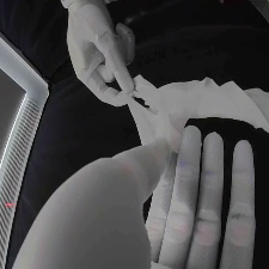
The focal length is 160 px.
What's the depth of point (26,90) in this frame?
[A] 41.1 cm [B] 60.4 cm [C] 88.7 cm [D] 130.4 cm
[D]
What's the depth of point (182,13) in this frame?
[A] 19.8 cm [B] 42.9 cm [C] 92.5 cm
[C]
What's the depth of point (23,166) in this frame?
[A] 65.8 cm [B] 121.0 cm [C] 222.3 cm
[B]
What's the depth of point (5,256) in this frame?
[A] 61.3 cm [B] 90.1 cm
[B]
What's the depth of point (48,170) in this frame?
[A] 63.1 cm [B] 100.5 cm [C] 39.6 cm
[B]
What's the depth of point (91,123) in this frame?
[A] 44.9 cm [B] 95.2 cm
[B]
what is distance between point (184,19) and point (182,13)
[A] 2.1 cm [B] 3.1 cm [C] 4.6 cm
[C]
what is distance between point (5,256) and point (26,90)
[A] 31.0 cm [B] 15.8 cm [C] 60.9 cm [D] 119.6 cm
[D]
